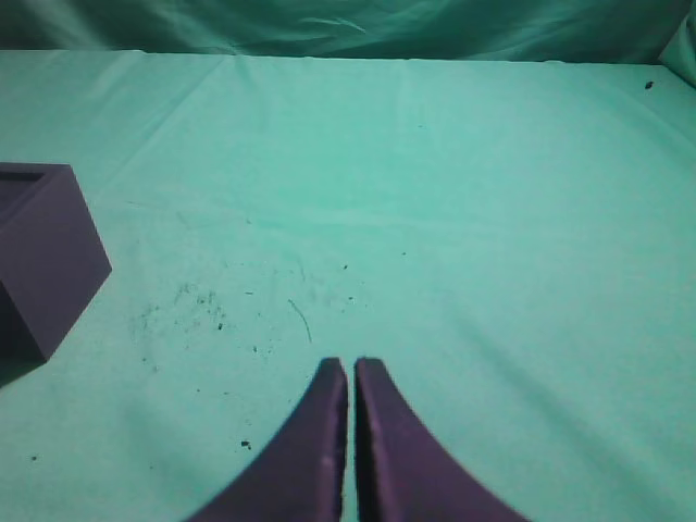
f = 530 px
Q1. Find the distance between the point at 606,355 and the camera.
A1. ~0.278 metres.

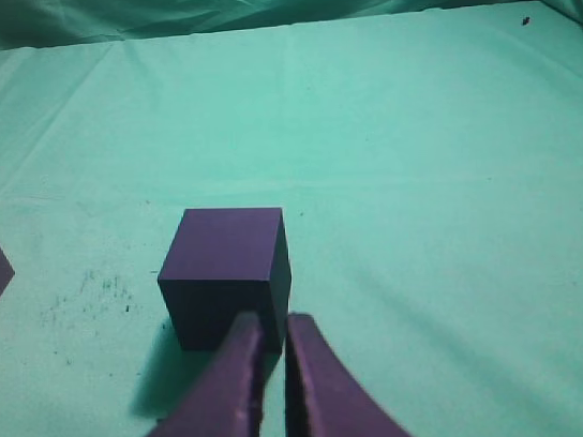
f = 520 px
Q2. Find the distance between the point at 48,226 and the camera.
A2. ~0.371 metres.

